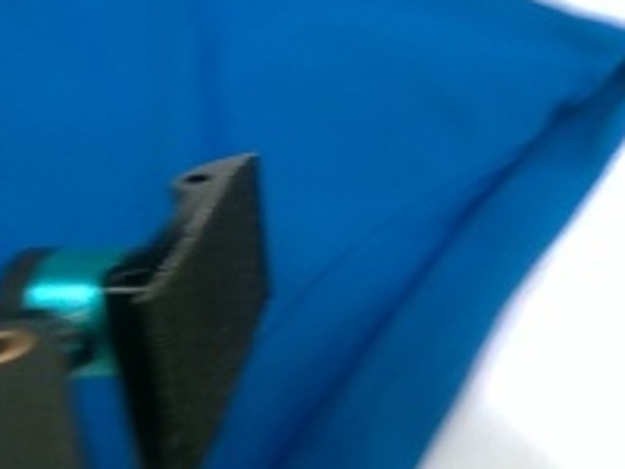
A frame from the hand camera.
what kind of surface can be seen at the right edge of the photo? it's a plain, bright white surface.
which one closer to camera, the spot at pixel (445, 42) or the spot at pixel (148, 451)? The spot at pixel (148, 451) is nearer.
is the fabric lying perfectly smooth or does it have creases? it has creases, with a long fold line running diagonally across it.
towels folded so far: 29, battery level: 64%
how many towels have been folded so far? 29 towels
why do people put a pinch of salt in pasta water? it seasons the pasta as it cooks so it doesn't taste bland.
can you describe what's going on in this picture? a blue cloth fills most of the view, with a bright white area showing along the right side. black gripper parts with a shiny teal piece between them poke in from the lower left. the whole picture is pretty blurry.
